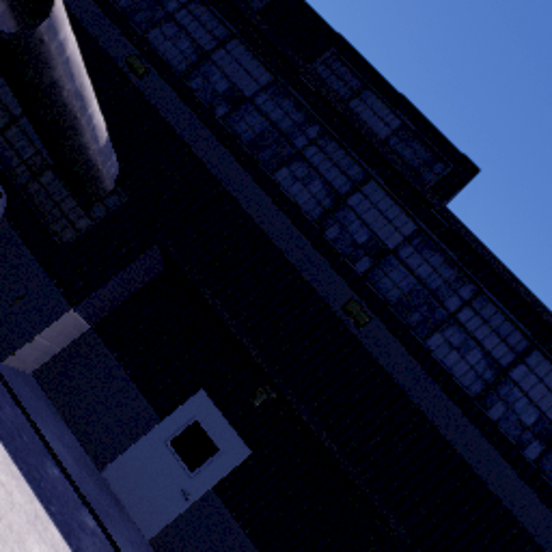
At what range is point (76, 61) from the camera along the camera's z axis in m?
8.43

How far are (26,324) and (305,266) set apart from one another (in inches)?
195

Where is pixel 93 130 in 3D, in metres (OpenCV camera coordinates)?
(-2.81, -2.25, 10.10)

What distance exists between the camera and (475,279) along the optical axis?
41.2 feet

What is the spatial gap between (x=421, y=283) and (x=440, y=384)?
1727 mm

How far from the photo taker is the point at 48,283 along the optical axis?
11.8 meters

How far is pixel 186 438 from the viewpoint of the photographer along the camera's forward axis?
13460mm

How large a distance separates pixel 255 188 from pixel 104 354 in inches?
178

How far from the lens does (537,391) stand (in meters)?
12.3

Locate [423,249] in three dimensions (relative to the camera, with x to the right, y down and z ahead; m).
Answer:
(2.49, -0.55, 12.70)

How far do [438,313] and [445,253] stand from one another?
3.55 feet

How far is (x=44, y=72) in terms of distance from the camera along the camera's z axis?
26.0ft

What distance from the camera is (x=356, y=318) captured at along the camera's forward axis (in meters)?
12.0

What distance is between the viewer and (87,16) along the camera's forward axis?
42.7 ft

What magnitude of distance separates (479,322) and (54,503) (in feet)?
24.6

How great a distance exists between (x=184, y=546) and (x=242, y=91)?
852 centimetres

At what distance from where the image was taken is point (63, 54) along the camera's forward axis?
7.94 meters

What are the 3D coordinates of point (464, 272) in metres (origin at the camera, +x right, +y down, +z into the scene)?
(3.15, -0.14, 12.66)
